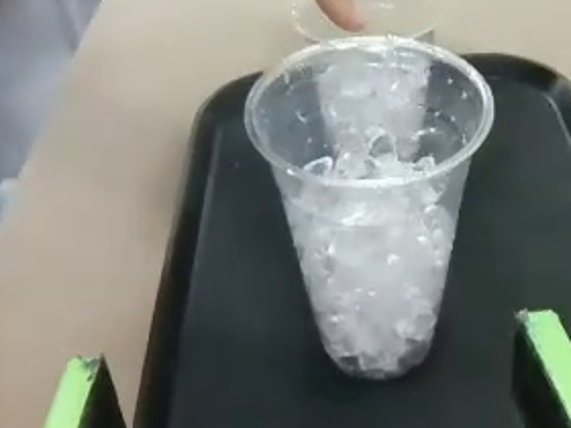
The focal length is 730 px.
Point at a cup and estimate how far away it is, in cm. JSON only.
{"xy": [370, 127], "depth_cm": 31.7}
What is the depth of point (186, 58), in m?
0.59
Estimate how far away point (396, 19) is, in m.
0.61
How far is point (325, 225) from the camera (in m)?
0.27
